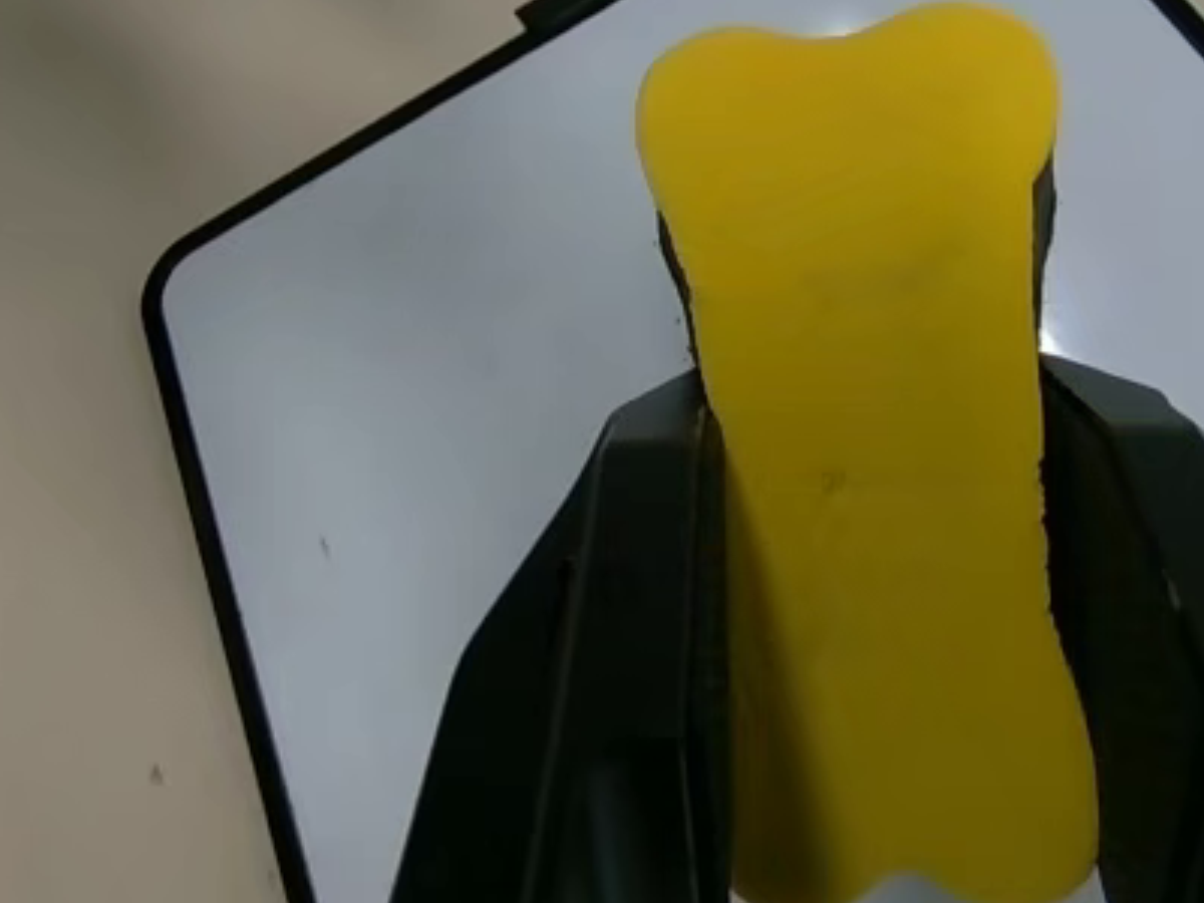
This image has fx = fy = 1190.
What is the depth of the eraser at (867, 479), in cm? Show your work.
Physical span ≈ 6.3 cm
Edge pixels: (843, 36), (890, 878)
Span in pixels = √((890 - 843)² + (878 - 36)²) = 843 px
Distance from the camera = focal length · physical span / span in pixels = 1190 · 6.3 / 843 = 8.9 cm
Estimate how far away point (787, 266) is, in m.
0.086
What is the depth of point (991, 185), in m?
0.088
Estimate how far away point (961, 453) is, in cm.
8.3
